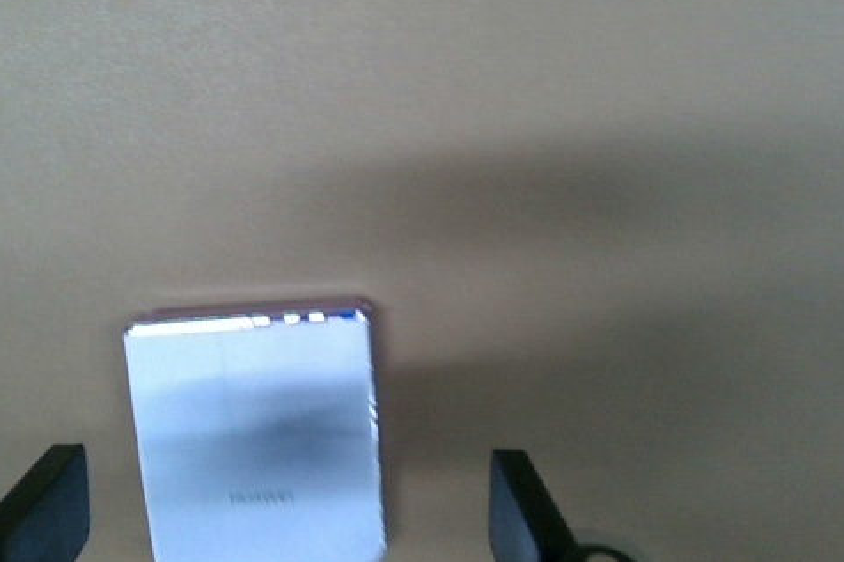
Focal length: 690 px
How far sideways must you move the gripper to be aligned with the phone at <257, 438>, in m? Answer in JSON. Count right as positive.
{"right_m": -0.014}
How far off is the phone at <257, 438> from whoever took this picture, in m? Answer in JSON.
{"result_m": 0.206}
